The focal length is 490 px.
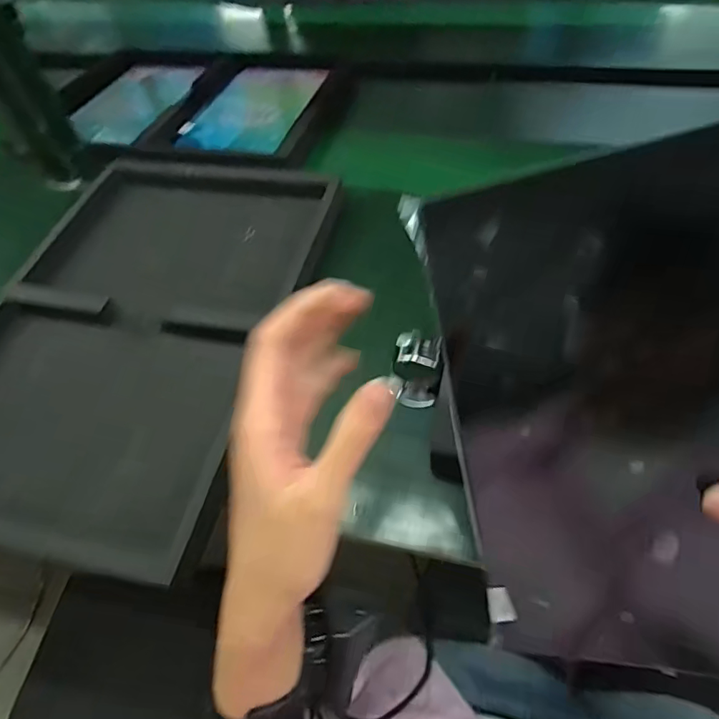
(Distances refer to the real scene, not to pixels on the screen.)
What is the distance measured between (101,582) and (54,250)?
46.5 centimetres

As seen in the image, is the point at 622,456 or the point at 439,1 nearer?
the point at 622,456

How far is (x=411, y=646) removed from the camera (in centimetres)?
49.8

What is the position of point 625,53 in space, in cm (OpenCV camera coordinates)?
(58.5, -67.5, 100.9)

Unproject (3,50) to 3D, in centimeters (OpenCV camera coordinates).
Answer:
(-38.5, -33.8, 55.4)

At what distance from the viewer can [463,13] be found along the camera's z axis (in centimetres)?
106.8

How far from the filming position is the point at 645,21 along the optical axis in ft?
3.18

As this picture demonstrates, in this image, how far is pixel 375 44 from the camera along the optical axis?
3.728 feet

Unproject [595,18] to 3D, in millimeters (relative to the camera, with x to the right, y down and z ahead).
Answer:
(513, -743, 997)

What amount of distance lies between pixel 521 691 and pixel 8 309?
59.0 centimetres

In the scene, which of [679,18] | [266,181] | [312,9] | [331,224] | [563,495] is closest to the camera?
[563,495]

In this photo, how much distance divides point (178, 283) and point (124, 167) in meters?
0.20

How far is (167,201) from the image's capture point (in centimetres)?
59.7

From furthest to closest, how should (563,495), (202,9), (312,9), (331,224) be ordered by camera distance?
(202,9)
(312,9)
(331,224)
(563,495)

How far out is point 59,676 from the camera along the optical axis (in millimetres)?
720

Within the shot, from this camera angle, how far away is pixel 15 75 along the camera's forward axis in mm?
575

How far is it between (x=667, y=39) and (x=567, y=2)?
227mm

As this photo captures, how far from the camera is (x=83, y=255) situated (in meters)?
0.57

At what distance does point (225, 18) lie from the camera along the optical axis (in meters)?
1.50

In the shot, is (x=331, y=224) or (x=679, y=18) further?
(x=679, y=18)

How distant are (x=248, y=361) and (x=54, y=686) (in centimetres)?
74.6

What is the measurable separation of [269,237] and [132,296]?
0.508 feet

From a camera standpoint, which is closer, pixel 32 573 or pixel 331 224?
pixel 331 224
